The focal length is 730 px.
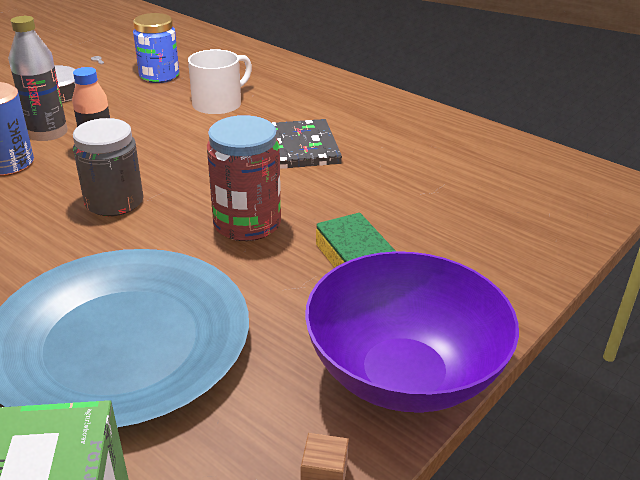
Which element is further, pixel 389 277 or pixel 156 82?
pixel 156 82

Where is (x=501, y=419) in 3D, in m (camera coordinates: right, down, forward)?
(0.423, 0.418, 1.698)

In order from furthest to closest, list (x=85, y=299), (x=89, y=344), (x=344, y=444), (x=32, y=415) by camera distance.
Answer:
(x=85, y=299), (x=89, y=344), (x=344, y=444), (x=32, y=415)

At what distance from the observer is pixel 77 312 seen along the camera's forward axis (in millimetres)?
774

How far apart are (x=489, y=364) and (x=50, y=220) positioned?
570 millimetres

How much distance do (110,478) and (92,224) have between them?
1.718 ft

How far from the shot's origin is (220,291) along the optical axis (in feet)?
2.58

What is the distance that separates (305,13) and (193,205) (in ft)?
10.74

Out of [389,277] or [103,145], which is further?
[103,145]

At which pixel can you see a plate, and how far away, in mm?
(121, 333), 748 mm

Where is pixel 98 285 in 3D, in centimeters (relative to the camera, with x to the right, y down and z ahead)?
(-24.4, 5.0, 80.4)

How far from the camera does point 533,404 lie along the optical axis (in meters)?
1.74

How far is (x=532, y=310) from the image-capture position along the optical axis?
79.4cm

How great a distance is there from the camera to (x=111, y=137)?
87.8 centimetres

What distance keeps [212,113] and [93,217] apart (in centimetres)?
32.2

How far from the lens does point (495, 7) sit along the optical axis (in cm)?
406.0

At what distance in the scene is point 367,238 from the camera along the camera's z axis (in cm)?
84.5

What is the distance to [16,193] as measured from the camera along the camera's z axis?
3.183 feet
